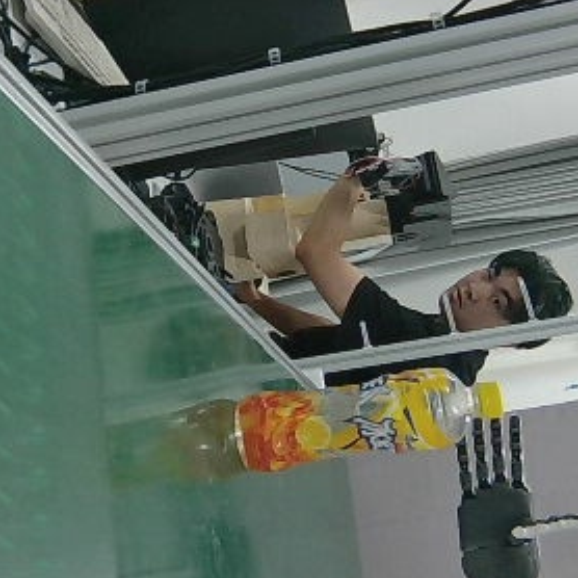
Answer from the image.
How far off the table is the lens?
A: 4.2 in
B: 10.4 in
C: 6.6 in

C

